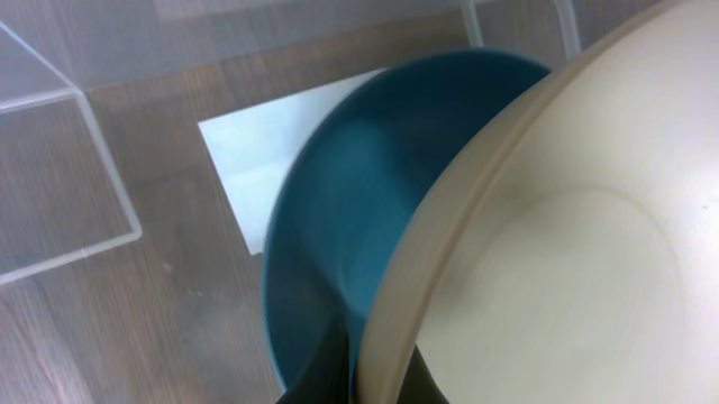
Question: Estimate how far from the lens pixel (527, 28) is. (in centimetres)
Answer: Looks like 24.5 centimetres.

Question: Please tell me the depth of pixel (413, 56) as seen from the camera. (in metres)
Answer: Roughly 0.220 metres.

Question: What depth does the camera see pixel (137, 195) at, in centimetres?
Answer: About 17.7 centimetres from the camera.

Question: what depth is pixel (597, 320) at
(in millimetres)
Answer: Around 148 millimetres.

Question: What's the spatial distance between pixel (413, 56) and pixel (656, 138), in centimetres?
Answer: That's roughly 13.3 centimetres.

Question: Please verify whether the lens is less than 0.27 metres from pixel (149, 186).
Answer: Yes

